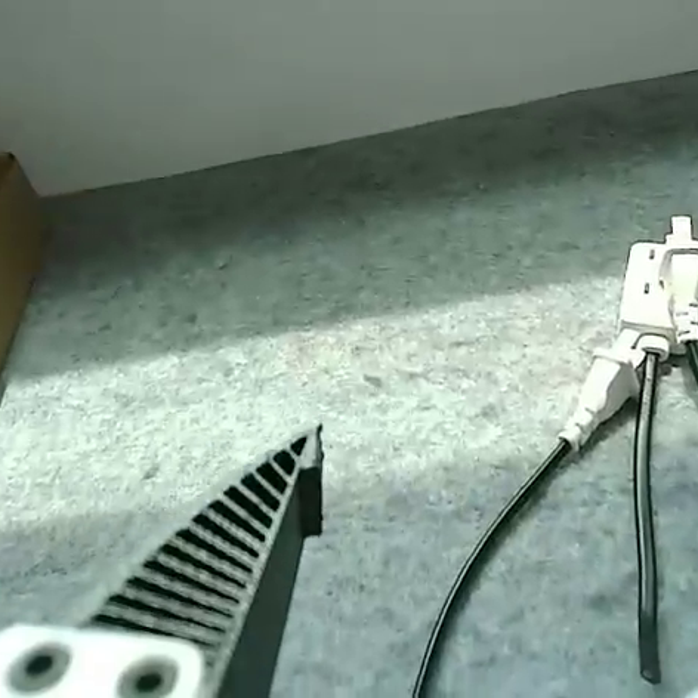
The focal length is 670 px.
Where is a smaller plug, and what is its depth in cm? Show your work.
Location: (611, 383)
Edges: (584, 381), (627, 400)
Apparent size = √((627 - 584)² + (400 - 381)²) = 47 px
Real size ≈ 1.7 cm
Depth = focal length · real size / apparent size = 670 · 1.7 / 47 = 24.2 cm
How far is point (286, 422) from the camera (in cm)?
27.2
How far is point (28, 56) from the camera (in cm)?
39.0
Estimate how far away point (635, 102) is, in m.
0.391
